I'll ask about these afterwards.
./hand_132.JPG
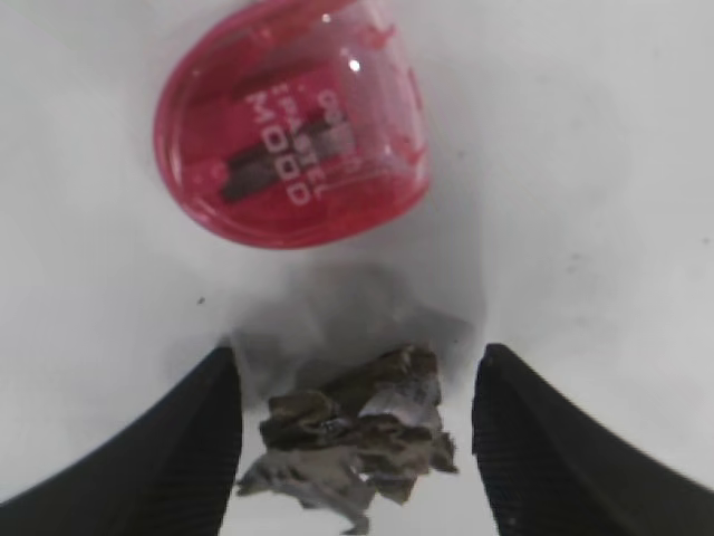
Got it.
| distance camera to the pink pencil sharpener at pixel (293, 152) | 8.3 centimetres |
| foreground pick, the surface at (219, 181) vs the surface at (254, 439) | the surface at (219, 181) |
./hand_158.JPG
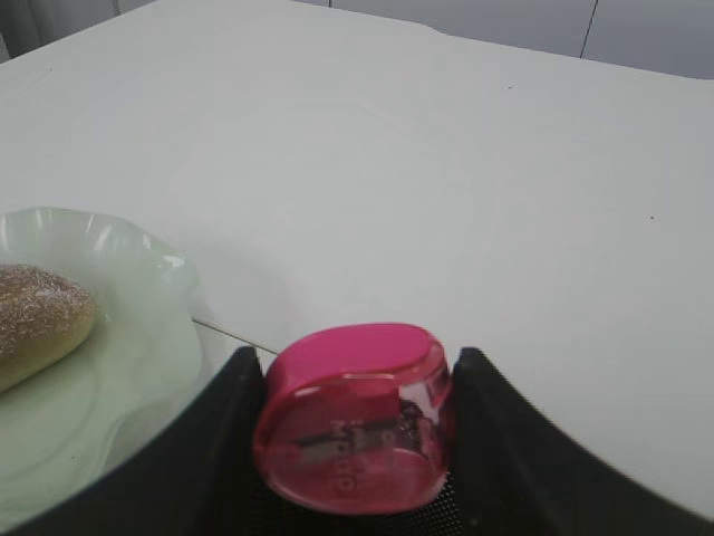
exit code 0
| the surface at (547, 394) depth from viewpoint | 32.0 centimetres |
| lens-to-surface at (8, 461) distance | 28.0 centimetres |
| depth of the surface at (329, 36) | 76.2 centimetres |
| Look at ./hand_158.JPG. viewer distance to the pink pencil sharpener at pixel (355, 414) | 10.2 centimetres |
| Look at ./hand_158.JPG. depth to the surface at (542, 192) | 48.1 centimetres |
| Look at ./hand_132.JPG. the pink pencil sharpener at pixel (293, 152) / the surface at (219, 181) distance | 1.2 centimetres |
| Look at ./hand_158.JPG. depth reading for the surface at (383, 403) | 10.1 centimetres |
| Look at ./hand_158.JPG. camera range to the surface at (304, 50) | 72.0 centimetres |
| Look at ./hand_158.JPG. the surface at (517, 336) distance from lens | 35.4 centimetres |
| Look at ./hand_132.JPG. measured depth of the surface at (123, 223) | 10.2 centimetres |
